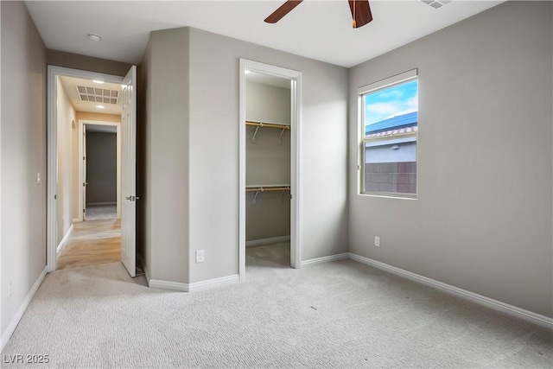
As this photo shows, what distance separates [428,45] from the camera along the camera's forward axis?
3018 mm

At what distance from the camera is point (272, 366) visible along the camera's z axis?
1770mm

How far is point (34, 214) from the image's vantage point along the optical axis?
9.25ft

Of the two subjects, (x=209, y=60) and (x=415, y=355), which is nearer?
(x=415, y=355)

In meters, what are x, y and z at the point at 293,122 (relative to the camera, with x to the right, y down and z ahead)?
(0.20, -0.75, 3.60)

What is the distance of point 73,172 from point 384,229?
6366mm

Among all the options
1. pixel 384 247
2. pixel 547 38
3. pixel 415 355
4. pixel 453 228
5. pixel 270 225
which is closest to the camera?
pixel 415 355

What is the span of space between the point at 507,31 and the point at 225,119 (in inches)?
100

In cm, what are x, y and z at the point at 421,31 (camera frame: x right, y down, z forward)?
(141, -149, 293)

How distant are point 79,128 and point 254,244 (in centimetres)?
498

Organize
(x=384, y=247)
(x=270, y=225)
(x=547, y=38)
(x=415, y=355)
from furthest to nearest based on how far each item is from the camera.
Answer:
(x=270, y=225)
(x=384, y=247)
(x=547, y=38)
(x=415, y=355)

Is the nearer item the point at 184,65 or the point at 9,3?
the point at 9,3

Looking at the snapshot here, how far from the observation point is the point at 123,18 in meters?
2.67

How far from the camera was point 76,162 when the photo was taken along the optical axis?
6.54 m

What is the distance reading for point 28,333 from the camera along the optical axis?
6.85 ft

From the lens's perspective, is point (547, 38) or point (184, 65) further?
point (184, 65)

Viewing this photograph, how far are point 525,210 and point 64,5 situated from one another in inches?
160

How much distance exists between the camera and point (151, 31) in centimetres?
292

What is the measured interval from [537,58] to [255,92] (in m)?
3.32

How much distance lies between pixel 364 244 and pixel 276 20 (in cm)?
280

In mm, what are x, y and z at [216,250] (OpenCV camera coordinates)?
(-612, 670, 3057)

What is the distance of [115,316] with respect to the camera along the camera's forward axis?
237cm

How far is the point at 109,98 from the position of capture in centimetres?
536
